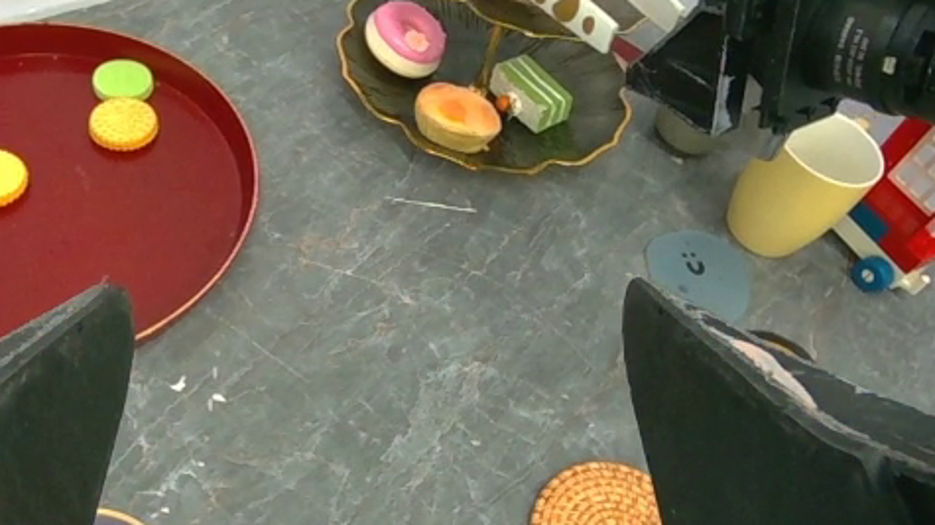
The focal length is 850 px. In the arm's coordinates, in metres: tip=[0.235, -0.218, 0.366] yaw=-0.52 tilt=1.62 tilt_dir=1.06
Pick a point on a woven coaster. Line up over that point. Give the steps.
Woven coaster: pixel (595, 524)
Going straight down, the gripper lands: below the picture
Offset right in the picture ~ 0.187 m
Offset up in the picture ~ 0.107 m
Picture right, in the arm's axes = (cos(yaw), sin(yaw)) = (cos(-0.52), sin(-0.52)) = (0.868, -0.497)
Picture up, in the arm's axes = (-sin(yaw), cos(yaw)) = (0.497, 0.868)
Move = offset right * picture right + offset up * picture up = 0.187 * (0.868, -0.497) + 0.107 * (0.497, 0.868) = (0.215, 0.000) m
Goal = tip + move = (0.235, -0.218) + (0.215, 0.000) = (0.450, -0.218) m
Length of the move = sqrt(0.215**2 + 0.000**2) = 0.215 m
Lined up before the move (within 0.02 m)? 0.215 >= 0.02, so no
